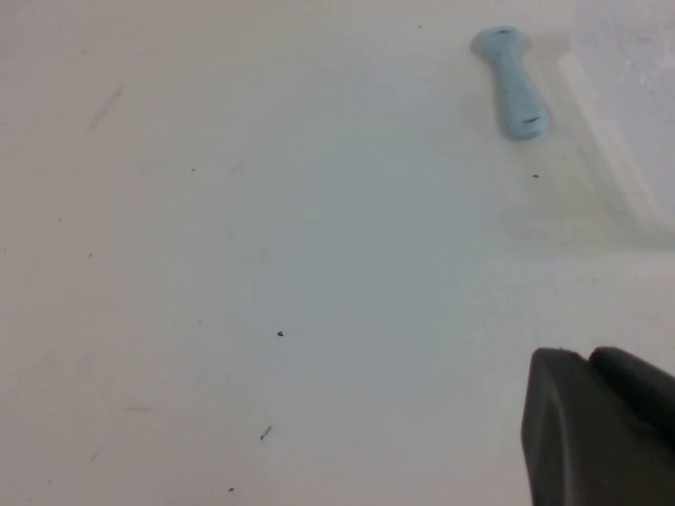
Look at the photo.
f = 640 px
### Between point (555, 490) and point (643, 102), which is at greater depth? Tell me briefly.
Point (643, 102), I'd say.

### Which object has the greater depth, point (201, 291) or point (124, 152)? Answer in a sentence.
The farther one is point (124, 152).

### How much distance lies between point (237, 193) and point (555, 490), point to point? Answer in a sentence.
That's roughly 0.310 meters.

### Next, the distance between point (643, 102) and point (618, 266). Answer in a sentence.
It comes to 0.146 meters.

### Say which is more distant from the camera: point (237, 193) or point (618, 266). Answer in a sentence.
My answer is point (237, 193).

### how far between point (201, 291) and point (116, 395)
Answer in a sentence.
I'd say 0.068 meters.

